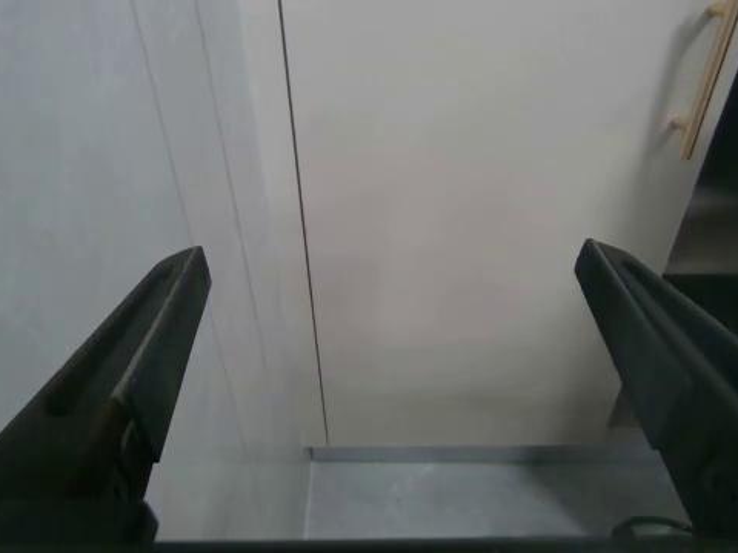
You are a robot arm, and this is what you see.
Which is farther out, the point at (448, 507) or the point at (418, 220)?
the point at (448, 507)

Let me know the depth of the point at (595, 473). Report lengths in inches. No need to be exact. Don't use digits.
thirty-three inches

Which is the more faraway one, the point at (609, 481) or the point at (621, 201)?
the point at (609, 481)

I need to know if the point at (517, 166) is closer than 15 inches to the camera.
no

